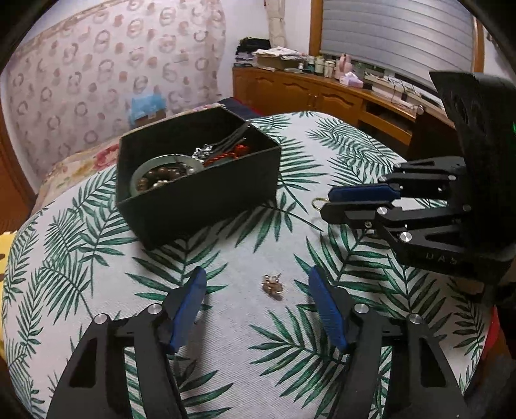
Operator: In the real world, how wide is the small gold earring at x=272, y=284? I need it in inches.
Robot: 0.5
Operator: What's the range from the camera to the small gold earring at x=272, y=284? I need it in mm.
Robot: 128
